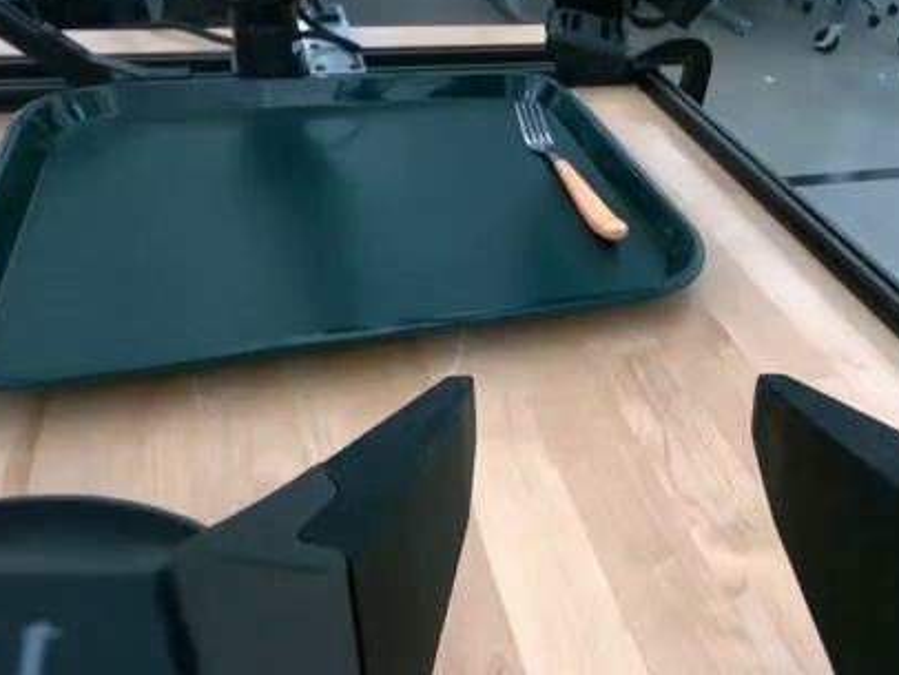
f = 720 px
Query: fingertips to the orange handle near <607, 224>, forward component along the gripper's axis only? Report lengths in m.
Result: 0.376 m
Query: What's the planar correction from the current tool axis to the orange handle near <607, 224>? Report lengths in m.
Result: right: 0.032 m, down: 0.082 m
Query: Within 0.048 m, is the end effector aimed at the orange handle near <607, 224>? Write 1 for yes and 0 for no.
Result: 0
